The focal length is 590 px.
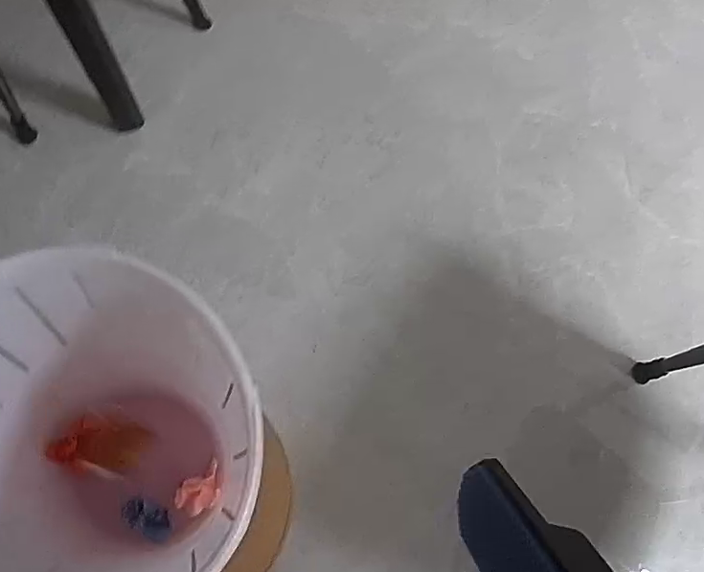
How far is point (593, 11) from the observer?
127.0cm

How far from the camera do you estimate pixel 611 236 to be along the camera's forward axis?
41.23 inches

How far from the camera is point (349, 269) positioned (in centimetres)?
95.3

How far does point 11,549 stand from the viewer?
0.363m

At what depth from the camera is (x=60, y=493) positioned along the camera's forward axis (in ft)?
1.591

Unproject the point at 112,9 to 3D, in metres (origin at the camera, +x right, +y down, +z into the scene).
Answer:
(-0.485, -0.606, 1.099)

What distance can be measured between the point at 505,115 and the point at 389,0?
1.175 ft

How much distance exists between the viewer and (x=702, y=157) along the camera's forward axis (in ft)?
3.812

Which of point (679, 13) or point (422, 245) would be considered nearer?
point (422, 245)

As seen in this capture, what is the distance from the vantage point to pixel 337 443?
85.8cm

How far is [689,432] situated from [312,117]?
2.962ft

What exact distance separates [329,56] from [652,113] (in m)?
0.737

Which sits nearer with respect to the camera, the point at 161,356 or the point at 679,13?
the point at 161,356

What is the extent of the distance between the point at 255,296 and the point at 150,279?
56.1 cm

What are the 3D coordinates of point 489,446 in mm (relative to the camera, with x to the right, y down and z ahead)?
(223, 245, 886)

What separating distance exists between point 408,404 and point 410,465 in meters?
0.092

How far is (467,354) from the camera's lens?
0.931 meters

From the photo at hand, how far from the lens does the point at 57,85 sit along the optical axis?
40.01 inches

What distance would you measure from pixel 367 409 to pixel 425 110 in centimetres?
56.4

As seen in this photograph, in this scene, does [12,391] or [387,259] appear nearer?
[12,391]

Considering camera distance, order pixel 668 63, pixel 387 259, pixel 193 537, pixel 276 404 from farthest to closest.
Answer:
pixel 668 63 > pixel 387 259 > pixel 276 404 > pixel 193 537

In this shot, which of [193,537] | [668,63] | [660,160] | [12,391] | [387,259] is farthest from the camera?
[668,63]

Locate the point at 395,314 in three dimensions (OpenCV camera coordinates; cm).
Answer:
(6.9, 4.5, 93.7)
